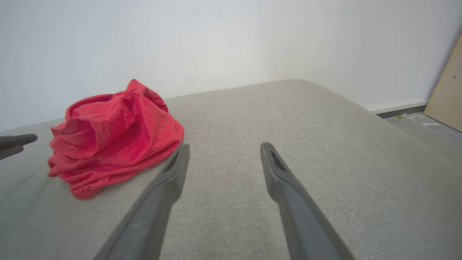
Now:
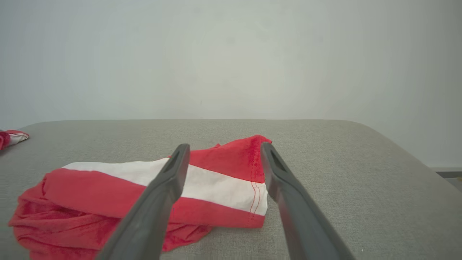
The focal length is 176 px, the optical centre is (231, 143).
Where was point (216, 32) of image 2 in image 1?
[158, 11]
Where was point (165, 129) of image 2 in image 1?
hidden
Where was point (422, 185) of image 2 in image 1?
[340, 113]
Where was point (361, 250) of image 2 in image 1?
[288, 160]
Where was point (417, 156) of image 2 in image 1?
[359, 103]
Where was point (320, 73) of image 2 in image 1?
[263, 40]
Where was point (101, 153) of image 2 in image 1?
hidden
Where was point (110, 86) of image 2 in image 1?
[61, 83]
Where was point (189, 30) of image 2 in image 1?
[130, 13]
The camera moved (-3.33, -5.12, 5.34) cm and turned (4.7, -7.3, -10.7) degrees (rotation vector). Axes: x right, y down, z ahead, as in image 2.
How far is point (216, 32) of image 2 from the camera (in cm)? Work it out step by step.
In image 1: (158, 11)
Lens distortion: small
With the camera's turn undone = (158, 11) rotated by (-4.7, 7.3, 10.7) degrees = (208, 28)
Disparity in x = 208 - 216 = -8 px, too small to triangulate
Depth: about 52.4 cm
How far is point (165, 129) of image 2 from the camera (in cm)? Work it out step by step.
In image 1: hidden, so can't triangulate
Depth: about 41.3 cm
